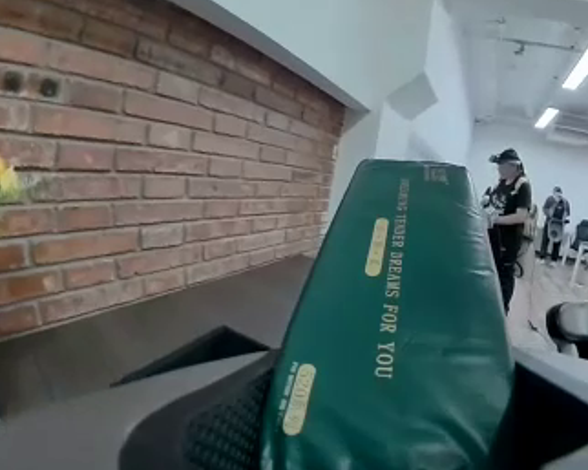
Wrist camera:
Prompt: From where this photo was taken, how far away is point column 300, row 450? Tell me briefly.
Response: Roughly 7.2 centimeters from the viewpoint.

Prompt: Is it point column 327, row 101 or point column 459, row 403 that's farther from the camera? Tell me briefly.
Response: That would be point column 327, row 101.

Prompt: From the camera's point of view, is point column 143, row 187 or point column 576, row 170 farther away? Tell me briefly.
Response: Point column 576, row 170, I'd say.

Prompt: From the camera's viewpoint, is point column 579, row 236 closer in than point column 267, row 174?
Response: no

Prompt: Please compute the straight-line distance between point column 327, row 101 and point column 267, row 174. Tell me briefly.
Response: It comes to 42.4 centimeters.

